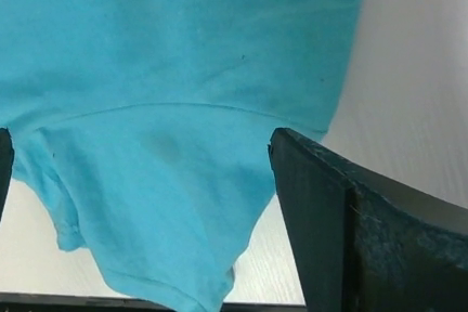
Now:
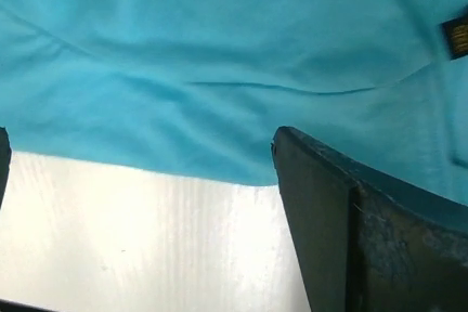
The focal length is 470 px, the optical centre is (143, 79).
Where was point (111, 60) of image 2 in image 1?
out of view
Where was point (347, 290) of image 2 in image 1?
on the gripper
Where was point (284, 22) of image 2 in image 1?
out of view
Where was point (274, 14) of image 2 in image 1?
out of view
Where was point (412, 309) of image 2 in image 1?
on the gripper
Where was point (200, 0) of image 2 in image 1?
out of view
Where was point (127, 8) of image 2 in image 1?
out of view
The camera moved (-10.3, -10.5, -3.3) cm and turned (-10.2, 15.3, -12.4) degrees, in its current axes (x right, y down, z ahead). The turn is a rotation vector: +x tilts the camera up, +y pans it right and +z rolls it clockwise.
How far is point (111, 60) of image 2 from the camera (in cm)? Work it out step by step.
Same point in image 1: out of view, so can't triangulate
Depth ≈ 24.3 cm
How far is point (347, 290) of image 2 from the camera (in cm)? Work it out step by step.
Same point in image 1: it moves with the camera, so can't triangulate
Depth ≈ 9.6 cm
